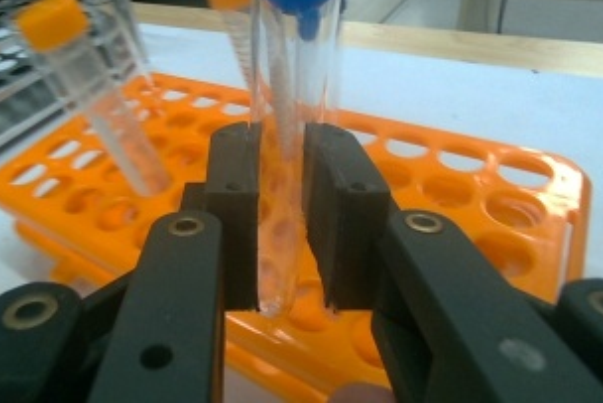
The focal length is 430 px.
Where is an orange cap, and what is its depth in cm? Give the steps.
Pixel: (50, 20)
Opposite edges: (24, 37), (79, 6)
Size in the image = √((79 - 24)² + (37 - 6)²) = 63 px
Real size ≈ 2.0 cm
Depth = focal length × real size / size in the image = 430 × 2.0 / 63 = 13.7 cm
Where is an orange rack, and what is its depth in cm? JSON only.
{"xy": [508, 189], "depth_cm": 16.0}
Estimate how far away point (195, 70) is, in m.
0.39
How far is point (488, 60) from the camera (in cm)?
36.6
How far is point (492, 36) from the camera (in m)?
0.40
